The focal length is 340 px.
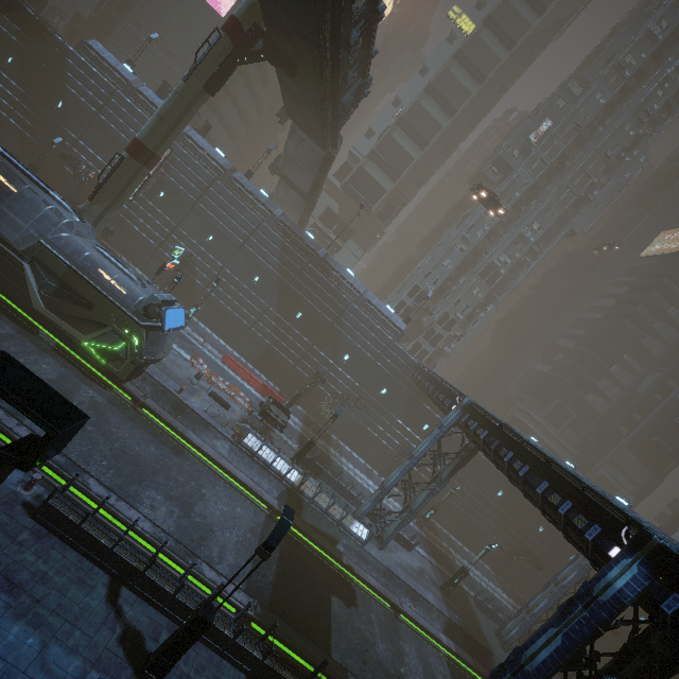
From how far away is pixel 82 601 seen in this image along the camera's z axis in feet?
31.0

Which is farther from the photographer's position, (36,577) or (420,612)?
(420,612)

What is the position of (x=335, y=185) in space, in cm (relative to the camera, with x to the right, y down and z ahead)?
(-57, -2353, 5175)

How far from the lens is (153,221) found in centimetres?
3362

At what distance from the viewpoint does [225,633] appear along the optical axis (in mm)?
10820

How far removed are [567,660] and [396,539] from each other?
61.5ft

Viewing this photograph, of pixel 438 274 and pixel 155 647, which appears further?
pixel 438 274

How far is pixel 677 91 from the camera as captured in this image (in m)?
48.2

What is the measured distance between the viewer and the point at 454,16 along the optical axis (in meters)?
49.8

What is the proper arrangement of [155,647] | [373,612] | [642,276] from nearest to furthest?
1. [155,647]
2. [373,612]
3. [642,276]

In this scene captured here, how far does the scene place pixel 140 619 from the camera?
10.1 metres

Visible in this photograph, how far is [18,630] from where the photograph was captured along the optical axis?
8.12 meters

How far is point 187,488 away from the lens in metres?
17.1

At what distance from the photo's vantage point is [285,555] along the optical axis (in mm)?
18391

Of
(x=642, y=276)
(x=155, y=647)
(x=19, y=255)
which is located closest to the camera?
(x=155, y=647)

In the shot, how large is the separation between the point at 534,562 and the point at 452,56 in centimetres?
6484

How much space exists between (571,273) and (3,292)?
75.7m

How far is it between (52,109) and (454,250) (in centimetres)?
4763

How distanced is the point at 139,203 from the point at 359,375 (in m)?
27.9

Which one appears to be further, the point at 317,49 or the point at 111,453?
the point at 317,49

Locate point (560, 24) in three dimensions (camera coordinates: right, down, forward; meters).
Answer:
(32.94, -46.85, 50.56)

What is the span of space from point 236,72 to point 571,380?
6559cm

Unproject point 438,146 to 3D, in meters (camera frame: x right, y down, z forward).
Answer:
(15.19, -29.49, 52.00)
